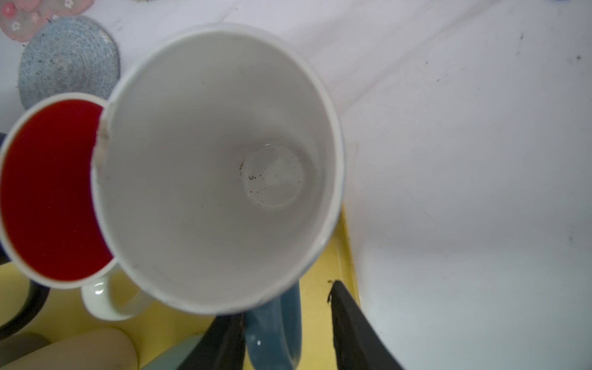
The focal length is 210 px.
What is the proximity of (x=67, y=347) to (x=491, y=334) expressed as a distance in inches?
11.44

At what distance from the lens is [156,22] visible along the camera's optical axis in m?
0.189

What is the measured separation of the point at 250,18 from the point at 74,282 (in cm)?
20.1

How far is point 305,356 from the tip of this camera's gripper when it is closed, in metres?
0.099

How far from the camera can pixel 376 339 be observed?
62 mm

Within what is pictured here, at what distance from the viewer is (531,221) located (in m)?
0.142

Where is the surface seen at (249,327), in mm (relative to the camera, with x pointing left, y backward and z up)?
(13, -71, -49)

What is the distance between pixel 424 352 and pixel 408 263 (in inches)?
2.32

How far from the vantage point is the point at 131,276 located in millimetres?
60

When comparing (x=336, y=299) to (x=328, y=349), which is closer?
(x=336, y=299)

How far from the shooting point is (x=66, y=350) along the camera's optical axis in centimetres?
14.0

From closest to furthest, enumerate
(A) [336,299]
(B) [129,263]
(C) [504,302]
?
(B) [129,263] → (A) [336,299] → (C) [504,302]

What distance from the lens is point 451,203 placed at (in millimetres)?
149

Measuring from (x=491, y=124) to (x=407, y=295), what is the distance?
5.12 inches

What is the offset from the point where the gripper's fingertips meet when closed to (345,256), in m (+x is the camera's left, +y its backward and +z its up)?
(-0.044, -0.059, -0.006)

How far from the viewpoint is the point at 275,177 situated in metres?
0.159

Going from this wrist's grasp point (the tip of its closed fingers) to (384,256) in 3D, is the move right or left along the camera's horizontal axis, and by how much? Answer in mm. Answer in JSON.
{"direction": "right", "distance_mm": 72}

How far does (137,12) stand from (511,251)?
354 millimetres

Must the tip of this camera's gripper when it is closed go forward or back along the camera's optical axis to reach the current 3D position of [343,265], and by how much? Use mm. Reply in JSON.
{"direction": "forward", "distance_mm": 59}

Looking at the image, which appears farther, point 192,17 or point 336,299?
point 192,17

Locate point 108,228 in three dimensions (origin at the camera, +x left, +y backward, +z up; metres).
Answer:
(0.056, -0.065, -0.016)

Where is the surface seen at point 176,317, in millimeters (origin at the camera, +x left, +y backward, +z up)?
(92, -170, -110)

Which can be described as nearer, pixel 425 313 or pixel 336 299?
pixel 336 299

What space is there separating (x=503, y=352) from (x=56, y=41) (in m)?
0.437

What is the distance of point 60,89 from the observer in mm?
193

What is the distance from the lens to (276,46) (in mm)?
62

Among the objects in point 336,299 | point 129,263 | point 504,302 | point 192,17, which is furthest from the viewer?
point 192,17
